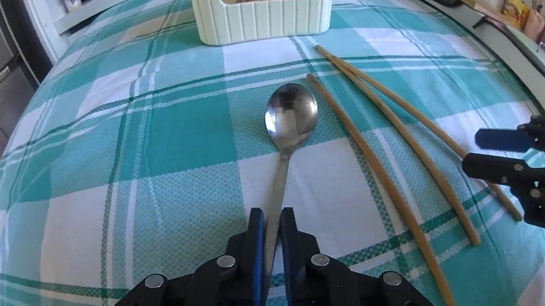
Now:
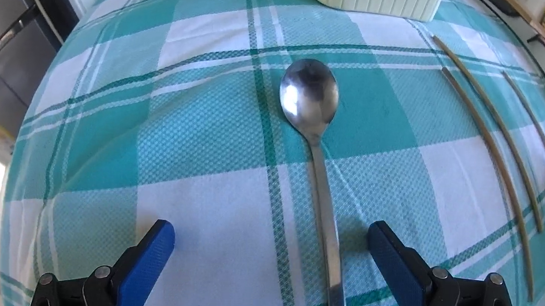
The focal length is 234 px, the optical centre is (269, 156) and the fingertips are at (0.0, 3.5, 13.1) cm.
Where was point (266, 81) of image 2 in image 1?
[127, 122]
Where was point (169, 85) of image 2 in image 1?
[77, 131]
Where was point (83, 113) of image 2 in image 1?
[34, 152]
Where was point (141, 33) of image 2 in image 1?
[75, 90]
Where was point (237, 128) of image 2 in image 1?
[101, 158]
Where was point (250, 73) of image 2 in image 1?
[119, 117]
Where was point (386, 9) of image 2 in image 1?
[265, 33]
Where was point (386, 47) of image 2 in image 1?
[244, 71]
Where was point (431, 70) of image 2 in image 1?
[291, 81]
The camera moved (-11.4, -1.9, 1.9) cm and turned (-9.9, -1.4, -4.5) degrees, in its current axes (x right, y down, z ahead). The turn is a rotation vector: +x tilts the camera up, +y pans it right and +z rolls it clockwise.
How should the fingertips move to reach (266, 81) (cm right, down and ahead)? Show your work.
Match in image 1: (127, 122)
Lens distortion: too large to triangulate
Estimated depth: about 15.2 cm
Right of the camera: about -0.2 cm
Down from the camera: about -5.1 cm
From the fingertips = (right, down, depth) - fingertips = (-0.2, -5.1, 15.2) - (0.0, 3.5, 13.1) = (-0.2, -8.6, 2.1) cm
Is that point where the fingertips would close? no
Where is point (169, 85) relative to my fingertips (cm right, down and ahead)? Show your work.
Match in image 1: (77, 131)
Lens distortion: too large to triangulate
Estimated depth: about 15.4 cm
Right of the camera: about -7.3 cm
Down from the camera: about -5.2 cm
From the fingertips = (right, down, depth) - fingertips = (-7.3, -5.2, 15.4) - (0.0, 3.5, 13.1) = (-7.3, -8.7, 2.3) cm
Is that point where the fingertips would close? no
